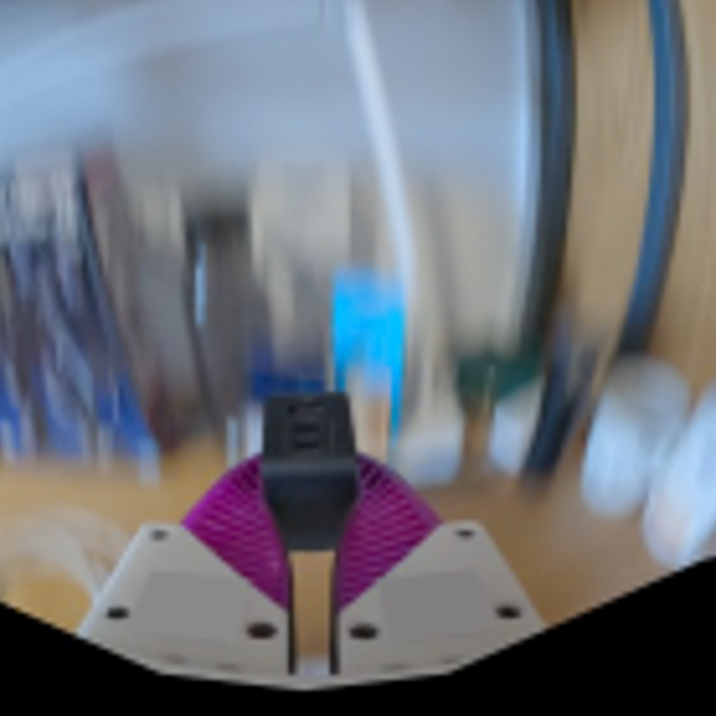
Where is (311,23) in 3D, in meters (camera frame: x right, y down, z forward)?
(-0.038, -0.332, 0.359)

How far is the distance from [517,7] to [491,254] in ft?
1.048

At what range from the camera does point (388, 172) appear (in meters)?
0.322

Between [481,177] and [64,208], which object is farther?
[481,177]

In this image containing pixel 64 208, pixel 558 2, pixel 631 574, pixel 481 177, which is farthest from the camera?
pixel 481 177

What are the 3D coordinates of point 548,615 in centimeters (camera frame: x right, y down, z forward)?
(15.3, 20.7, 28.1)

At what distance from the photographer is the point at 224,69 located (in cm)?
36.6

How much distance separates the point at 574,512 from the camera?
366 millimetres

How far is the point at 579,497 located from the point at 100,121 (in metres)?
0.609

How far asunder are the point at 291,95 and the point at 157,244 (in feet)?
0.710

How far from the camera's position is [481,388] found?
0.481 meters

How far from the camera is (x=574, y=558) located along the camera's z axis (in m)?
0.324

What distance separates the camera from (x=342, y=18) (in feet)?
1.189

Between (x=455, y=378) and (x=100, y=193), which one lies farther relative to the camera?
(x=455, y=378)

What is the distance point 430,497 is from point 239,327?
0.227 metres

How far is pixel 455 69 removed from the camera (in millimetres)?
417

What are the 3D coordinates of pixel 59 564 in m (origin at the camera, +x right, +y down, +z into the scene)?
(-0.248, 0.196, 0.297)

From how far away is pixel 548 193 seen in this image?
1.582 feet

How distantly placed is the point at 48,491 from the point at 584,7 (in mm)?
769

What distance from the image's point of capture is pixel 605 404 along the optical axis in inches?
14.40

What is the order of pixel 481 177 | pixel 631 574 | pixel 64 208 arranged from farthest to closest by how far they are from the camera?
pixel 481 177
pixel 631 574
pixel 64 208

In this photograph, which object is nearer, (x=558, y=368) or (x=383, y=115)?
(x=383, y=115)

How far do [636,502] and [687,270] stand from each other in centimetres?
22.2
